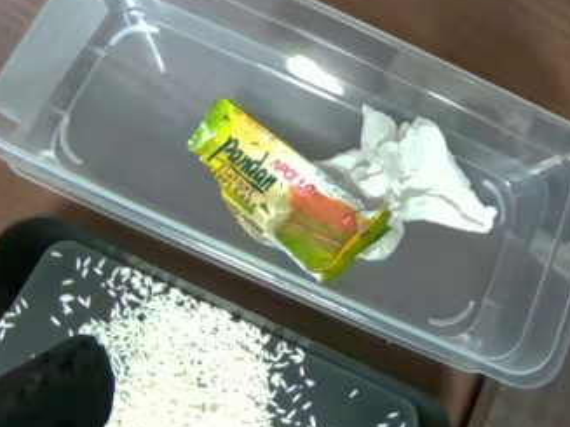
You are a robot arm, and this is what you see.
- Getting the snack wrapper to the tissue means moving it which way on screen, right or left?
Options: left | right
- right
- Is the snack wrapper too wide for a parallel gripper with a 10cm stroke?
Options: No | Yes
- No
